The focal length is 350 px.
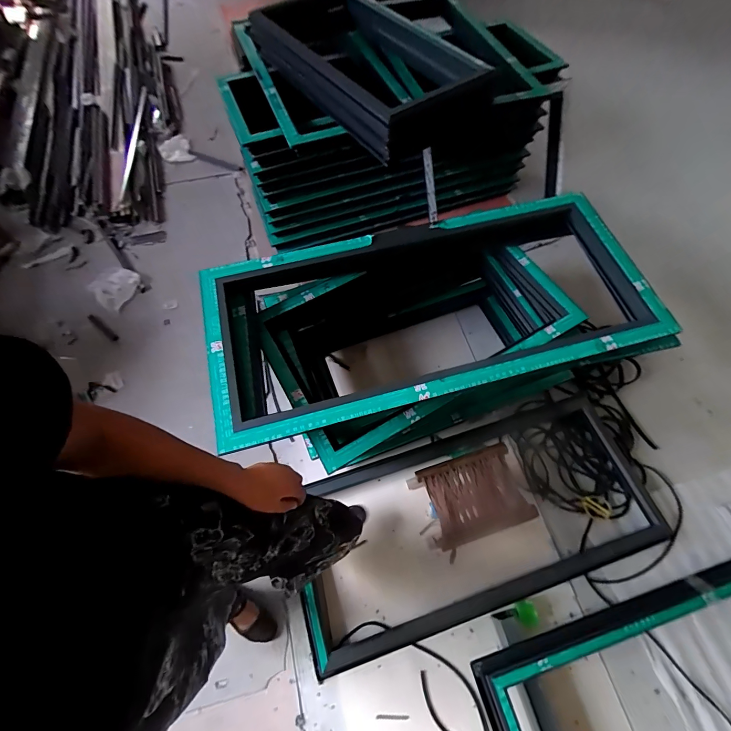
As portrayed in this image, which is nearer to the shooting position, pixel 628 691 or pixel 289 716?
pixel 289 716

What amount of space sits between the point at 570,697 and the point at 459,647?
0.386m

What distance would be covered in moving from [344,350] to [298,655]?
1139 millimetres

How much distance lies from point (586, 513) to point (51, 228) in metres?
2.973

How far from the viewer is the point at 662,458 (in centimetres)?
143.9

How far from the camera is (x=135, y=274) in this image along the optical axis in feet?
5.903

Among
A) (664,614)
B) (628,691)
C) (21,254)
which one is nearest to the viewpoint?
(664,614)

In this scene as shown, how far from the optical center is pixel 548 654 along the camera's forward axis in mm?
1029

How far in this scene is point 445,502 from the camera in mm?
1142

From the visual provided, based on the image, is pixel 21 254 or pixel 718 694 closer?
pixel 718 694

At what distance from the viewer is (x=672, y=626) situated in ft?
4.022

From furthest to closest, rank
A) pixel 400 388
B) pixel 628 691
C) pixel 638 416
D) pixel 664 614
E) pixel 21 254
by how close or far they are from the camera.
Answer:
pixel 21 254
pixel 638 416
pixel 628 691
pixel 664 614
pixel 400 388

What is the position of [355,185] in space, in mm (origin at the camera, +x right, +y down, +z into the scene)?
(-49, -865, 1683)

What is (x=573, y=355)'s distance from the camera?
0.974m

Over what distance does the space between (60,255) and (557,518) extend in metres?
2.724

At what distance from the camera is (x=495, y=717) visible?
3.298 ft

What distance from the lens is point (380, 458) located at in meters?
1.394

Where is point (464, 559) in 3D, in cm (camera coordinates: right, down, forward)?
(35.9, 70.1, 127.2)

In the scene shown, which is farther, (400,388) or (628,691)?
(628,691)

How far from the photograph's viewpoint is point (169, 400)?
1657 millimetres

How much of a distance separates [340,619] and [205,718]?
1.550 feet

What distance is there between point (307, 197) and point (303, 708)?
1940mm

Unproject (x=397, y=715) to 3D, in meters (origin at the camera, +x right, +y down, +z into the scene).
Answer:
(0.099, 1.094, 1.097)
